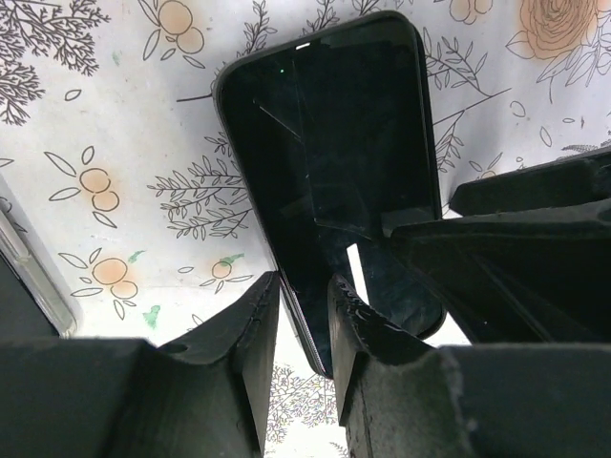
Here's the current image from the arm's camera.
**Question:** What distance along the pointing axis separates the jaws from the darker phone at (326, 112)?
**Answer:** The darker phone at (326, 112) is 2.8 centimeters ahead.

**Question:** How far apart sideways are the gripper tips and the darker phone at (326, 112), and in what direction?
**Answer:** Roughly 0.8 centimeters to the right.

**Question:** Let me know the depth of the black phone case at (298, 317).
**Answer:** I'd estimate 16.0 centimeters.

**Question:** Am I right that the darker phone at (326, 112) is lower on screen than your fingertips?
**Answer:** No.

